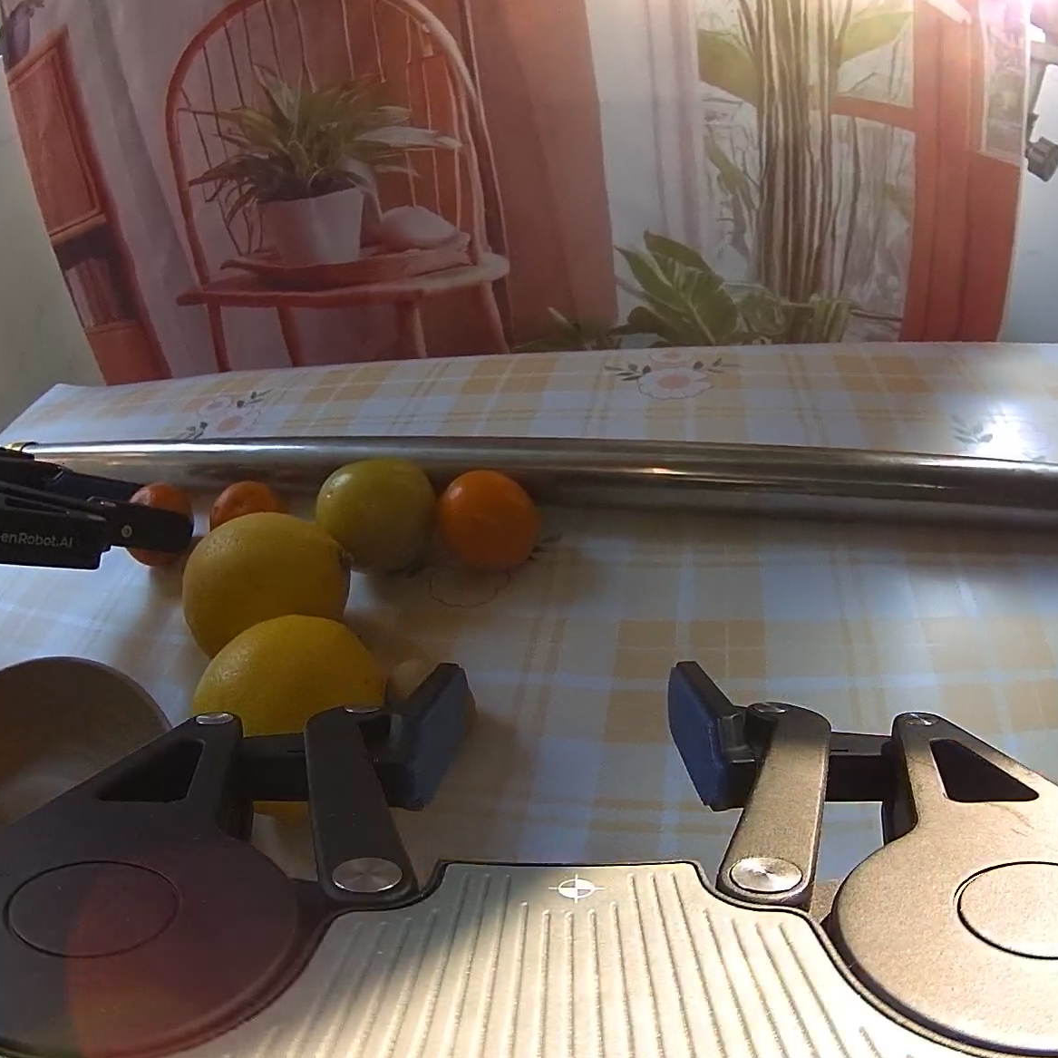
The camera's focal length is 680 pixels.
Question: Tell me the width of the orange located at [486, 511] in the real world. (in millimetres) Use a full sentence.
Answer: Side to side, the width of the orange located at [486, 511] is about 39 millimetres.

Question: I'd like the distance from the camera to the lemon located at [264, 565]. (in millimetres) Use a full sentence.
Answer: The camera sees the lemon located at [264, 565] at a depth of 203 millimetres.

